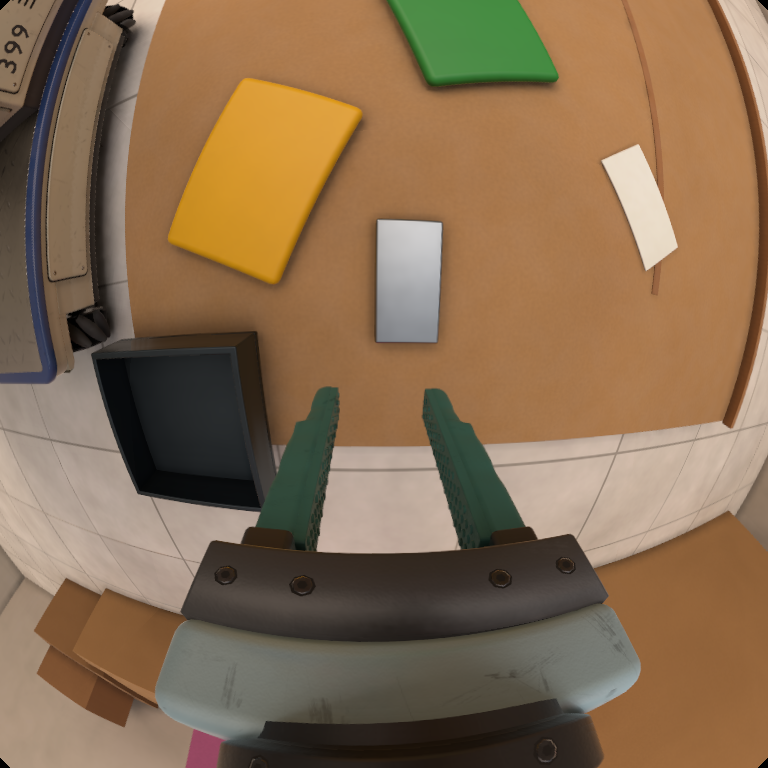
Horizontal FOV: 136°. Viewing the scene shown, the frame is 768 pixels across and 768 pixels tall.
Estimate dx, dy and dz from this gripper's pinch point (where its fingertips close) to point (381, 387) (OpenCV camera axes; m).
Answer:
(-0.001, -0.006, 0.203)

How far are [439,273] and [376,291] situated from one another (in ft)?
0.218

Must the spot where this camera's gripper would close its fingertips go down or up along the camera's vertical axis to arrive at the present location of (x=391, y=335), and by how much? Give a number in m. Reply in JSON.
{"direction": "up", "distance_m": 0.060}

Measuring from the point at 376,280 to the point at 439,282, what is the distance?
0.210 ft

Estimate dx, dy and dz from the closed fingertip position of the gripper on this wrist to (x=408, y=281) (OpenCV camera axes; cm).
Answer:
(2.6, -11.2, 14.5)

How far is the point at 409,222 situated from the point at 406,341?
123 mm

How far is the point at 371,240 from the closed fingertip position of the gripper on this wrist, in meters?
0.211

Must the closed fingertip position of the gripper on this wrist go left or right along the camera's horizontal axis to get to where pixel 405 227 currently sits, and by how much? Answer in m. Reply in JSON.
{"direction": "right", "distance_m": 0.023}

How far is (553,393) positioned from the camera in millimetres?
383

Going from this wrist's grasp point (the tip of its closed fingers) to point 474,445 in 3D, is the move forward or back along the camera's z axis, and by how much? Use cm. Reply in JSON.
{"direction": "back", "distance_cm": 5.4}

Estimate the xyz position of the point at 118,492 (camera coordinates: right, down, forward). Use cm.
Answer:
(-56.1, 22.9, 49.4)

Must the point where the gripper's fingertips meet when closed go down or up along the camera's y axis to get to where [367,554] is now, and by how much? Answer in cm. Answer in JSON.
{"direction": "down", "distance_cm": 2.4}

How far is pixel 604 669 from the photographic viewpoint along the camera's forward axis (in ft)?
0.093

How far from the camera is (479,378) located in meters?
0.371

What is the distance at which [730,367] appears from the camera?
0.384 metres

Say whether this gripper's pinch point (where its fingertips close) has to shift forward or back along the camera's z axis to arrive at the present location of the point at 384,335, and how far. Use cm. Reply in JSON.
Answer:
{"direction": "forward", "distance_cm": 16.5}

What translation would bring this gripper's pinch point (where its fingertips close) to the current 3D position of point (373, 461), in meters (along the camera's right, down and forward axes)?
(-0.014, 0.105, 0.301)

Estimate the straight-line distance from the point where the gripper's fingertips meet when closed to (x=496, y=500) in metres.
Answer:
0.092

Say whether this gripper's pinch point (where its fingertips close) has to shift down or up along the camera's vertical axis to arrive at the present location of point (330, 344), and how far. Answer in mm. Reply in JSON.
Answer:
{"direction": "up", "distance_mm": 53}

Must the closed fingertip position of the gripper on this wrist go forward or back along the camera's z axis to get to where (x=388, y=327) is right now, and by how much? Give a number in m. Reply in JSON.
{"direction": "forward", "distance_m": 0.162}
